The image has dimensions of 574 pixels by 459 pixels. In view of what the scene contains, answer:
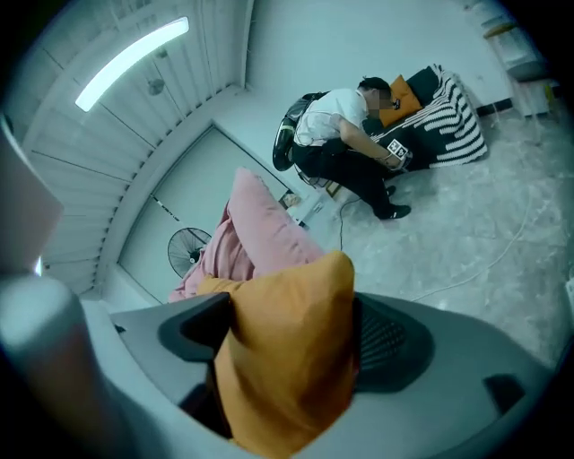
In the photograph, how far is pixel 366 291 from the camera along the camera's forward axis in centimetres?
70.8

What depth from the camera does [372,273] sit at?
2.475 feet

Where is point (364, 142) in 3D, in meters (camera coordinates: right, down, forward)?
(0.388, -0.422, 0.557)

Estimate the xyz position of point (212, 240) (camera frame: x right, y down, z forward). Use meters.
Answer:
(-0.202, 0.039, 0.336)

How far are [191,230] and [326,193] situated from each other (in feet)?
6.56

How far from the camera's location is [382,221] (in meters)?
0.96

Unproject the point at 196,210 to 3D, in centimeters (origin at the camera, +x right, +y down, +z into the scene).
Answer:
(-158.9, -28.3, 211.6)

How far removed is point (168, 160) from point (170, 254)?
5.530 feet

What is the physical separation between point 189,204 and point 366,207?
266.9 centimetres

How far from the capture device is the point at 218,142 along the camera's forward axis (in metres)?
2.12

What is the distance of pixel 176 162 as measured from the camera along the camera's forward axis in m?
1.93

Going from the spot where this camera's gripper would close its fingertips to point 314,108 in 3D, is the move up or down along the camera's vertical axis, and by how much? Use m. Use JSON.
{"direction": "up", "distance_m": 0.766}

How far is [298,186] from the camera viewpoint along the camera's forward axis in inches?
90.83

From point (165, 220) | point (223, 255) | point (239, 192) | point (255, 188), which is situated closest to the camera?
point (255, 188)

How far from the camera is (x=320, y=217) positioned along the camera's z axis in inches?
78.94

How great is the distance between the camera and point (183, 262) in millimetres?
1411

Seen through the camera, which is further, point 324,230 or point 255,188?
point 324,230

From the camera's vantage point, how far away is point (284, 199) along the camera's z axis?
7.896 ft

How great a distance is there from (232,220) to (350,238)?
1.13 m

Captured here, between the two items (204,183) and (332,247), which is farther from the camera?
(204,183)

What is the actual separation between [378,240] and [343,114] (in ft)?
2.82

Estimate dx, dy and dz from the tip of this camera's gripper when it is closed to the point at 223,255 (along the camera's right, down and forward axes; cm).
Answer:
(-14.4, 1.8, 19.6)

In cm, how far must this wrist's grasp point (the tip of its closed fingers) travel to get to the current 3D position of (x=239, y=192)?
18.7

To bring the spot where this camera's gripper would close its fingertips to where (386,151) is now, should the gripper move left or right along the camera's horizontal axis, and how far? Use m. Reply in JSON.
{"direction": "right", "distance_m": 0.512}

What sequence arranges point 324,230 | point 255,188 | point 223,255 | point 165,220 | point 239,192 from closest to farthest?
1. point 255,188
2. point 239,192
3. point 223,255
4. point 324,230
5. point 165,220

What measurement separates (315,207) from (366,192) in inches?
56.10

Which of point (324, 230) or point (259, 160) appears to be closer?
point (324, 230)
